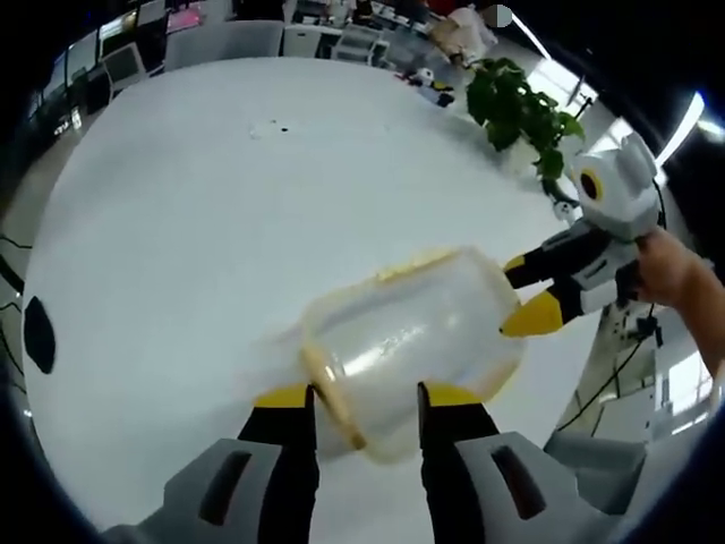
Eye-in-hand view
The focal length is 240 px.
(1) depth from camera for point column 228, row 279
Answer in inches.
Solution: 7.4 inches.
(2) Checking: how far is the white table seen at column 204, row 227 from my camera right now (inches)?
Solution: 7.9 inches.
(3) Depth estimate for point column 517, row 400, please. Answer in inches.
Solution: 8.8 inches.
(4) Which is farther from the spot the photo was taken from, the potted plant seen at column 521, row 113 or point column 555, row 374?
Solution: The potted plant seen at column 521, row 113.
